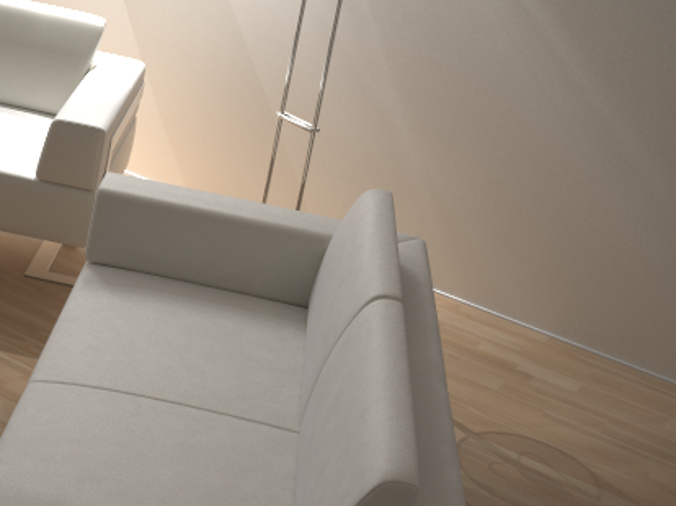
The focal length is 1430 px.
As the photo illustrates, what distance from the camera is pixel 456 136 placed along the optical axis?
5.04 m

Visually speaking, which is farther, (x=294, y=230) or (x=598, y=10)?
(x=598, y=10)

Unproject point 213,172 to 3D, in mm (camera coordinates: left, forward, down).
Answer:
(474, 5498, -302)

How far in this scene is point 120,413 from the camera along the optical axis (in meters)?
3.10

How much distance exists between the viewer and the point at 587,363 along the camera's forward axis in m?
4.94

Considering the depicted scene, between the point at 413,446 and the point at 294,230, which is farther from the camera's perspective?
the point at 294,230

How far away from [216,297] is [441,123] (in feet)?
5.12

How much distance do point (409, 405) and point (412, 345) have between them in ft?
2.12

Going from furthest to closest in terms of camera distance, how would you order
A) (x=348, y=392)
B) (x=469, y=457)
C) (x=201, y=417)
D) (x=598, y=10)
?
(x=598, y=10) > (x=469, y=457) > (x=201, y=417) > (x=348, y=392)

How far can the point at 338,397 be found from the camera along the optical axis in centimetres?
286

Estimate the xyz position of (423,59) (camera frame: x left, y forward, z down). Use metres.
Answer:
(-0.30, 5.02, -0.67)

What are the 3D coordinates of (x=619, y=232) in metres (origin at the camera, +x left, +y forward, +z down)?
(-0.92, 4.89, -0.08)

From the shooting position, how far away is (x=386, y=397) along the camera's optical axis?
2.67 m

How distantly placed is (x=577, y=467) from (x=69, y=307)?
5.06 ft

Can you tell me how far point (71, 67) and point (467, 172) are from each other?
1.42 meters

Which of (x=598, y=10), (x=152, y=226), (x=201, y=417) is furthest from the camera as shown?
(x=598, y=10)

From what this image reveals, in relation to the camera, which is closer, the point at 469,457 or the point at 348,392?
the point at 348,392

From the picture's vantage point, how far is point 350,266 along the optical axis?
3391 mm

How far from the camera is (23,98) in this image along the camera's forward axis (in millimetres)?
4851

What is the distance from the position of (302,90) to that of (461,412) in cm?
142

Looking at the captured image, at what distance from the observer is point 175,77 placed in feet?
17.9

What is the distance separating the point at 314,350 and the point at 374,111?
6.40ft

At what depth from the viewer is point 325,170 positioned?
17.4 feet
